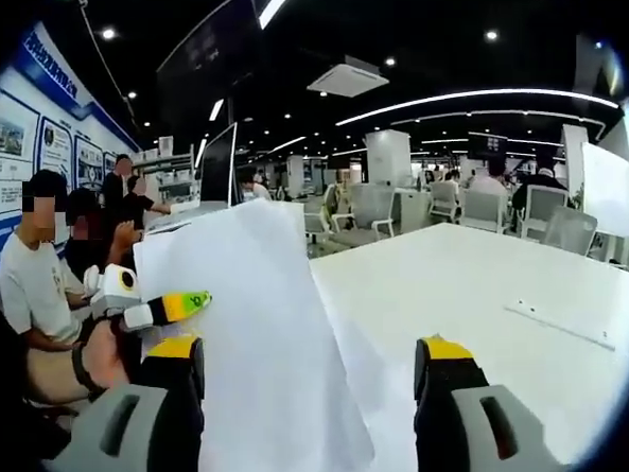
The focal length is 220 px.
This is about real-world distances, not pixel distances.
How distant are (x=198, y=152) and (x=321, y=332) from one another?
222.56 inches

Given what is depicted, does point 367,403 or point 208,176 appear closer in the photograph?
point 367,403

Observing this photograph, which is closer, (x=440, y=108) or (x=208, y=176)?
(x=208, y=176)

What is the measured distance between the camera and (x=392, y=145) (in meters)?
5.118

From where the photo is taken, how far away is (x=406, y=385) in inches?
7.16

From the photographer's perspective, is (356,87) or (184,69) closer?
(184,69)

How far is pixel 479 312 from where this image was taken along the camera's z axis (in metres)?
0.274

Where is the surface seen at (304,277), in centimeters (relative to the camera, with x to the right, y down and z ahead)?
(-0.9, 4.0, 21.5)

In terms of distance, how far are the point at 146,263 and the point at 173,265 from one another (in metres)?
0.042

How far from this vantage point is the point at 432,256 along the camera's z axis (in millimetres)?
539

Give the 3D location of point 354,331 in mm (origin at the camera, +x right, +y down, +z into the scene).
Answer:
(57, 133, 288)

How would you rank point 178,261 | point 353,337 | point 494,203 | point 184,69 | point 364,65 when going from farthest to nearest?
point 364,65 → point 494,203 → point 184,69 → point 353,337 → point 178,261

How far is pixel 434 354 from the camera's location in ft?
0.268

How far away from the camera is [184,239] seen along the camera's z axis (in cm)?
26.2

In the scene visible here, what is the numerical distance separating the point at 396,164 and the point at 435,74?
281.1 cm

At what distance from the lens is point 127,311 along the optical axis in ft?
0.506

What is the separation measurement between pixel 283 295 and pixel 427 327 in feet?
0.712

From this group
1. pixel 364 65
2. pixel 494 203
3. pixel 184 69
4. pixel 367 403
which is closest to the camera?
pixel 367 403

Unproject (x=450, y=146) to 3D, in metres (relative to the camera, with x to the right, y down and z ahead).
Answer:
(3.446, -2.273, 4.581)

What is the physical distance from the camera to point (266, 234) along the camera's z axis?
0.262 meters

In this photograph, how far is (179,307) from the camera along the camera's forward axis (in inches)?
7.14

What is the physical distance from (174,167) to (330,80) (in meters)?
3.494

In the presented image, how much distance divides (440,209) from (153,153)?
17.816 ft
